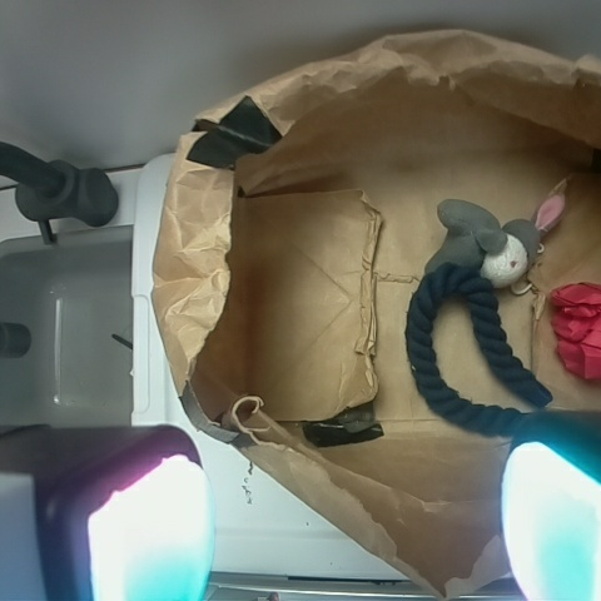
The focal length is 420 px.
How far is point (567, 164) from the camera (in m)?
0.258
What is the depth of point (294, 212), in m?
0.282
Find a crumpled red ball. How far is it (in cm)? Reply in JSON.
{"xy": [599, 332], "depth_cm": 21.1}
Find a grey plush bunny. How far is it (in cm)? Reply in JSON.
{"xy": [491, 239], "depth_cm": 22.4}
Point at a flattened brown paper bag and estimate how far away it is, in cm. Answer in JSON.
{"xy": [297, 301], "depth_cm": 27.7}
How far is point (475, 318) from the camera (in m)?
0.243
